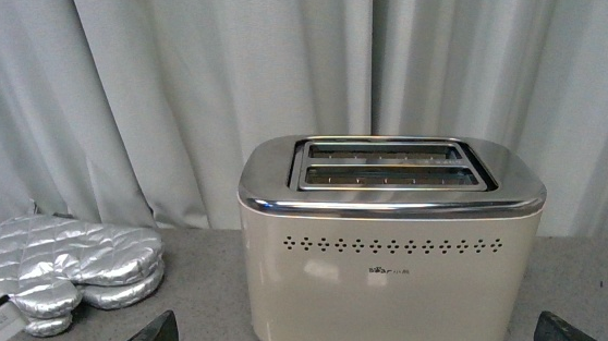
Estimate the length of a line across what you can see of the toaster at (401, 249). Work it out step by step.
Real size ~ 23.1 cm
Edges: (245, 249), (530, 249)
Size in the image = 530 - 245 = 285 px
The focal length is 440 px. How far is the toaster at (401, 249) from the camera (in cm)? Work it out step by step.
Distance from the camera = focal length * real size / size in the image = 440 * 23.1 / 285 = 35.7 cm
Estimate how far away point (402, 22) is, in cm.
49.5
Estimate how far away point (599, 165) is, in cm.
55.3
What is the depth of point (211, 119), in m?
0.569
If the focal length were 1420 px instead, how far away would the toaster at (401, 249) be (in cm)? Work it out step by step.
Distance from the camera = focal length * real size / size in the image = 1420 * 23.1 / 285 = 115.1 cm
